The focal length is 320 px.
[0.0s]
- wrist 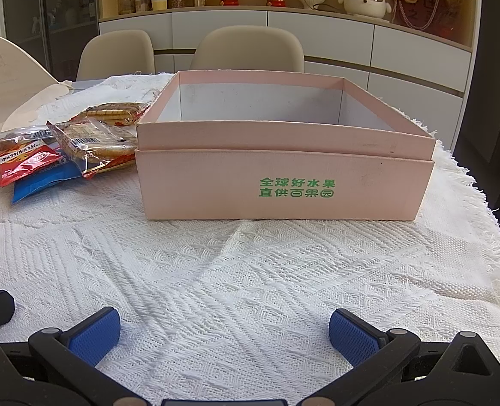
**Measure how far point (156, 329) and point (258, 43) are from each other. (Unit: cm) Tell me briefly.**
My estimate is 101.2 centimeters.

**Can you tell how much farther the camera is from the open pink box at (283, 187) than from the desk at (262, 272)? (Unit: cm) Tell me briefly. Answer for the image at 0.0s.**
It's 3.0 centimeters deeper.

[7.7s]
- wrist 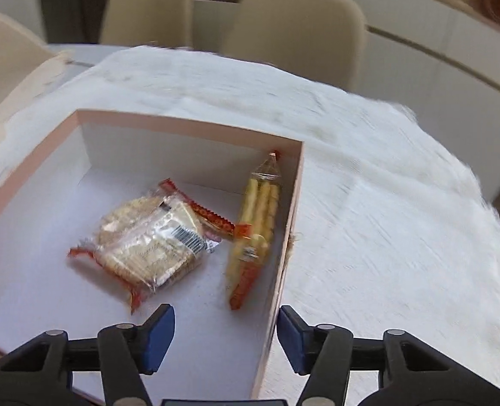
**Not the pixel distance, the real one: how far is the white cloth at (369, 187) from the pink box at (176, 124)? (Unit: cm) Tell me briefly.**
They're about 18.2 centimeters apart.

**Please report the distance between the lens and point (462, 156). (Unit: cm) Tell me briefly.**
Approximately 99.4 centimeters.

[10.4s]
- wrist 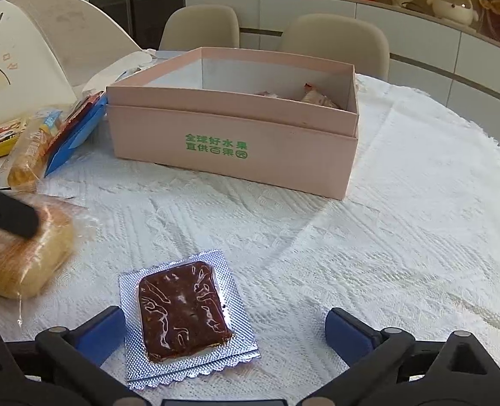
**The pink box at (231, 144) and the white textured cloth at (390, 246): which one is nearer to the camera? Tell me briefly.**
The white textured cloth is nearer the lens.

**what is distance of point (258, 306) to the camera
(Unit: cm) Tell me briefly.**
About 15.4 centimeters.

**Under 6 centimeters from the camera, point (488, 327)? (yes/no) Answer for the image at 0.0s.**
No

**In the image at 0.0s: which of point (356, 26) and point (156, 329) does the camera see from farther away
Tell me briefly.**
Point (356, 26).

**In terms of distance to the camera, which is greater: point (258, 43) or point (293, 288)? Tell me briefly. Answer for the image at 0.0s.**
Point (258, 43) lies farther out.

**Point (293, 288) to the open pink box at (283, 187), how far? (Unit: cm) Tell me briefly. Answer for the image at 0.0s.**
About 6.7 centimeters.

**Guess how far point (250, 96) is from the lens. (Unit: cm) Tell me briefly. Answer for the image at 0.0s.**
It's 35.9 centimeters away.

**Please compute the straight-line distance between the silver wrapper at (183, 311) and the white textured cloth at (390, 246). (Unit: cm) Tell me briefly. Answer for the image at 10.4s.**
I'd say 13.6 centimeters.

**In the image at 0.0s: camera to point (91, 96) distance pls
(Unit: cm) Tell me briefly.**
The camera is 50.0 centimeters from point (91, 96).

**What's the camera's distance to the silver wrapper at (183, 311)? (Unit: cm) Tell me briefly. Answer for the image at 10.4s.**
Close to 14.2 centimeters.

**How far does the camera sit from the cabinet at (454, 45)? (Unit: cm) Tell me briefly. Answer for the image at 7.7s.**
About 77.7 centimeters.

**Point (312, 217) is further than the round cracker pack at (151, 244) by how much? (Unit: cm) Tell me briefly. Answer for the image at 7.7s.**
Point (312, 217) is farther by 5.3 centimeters.

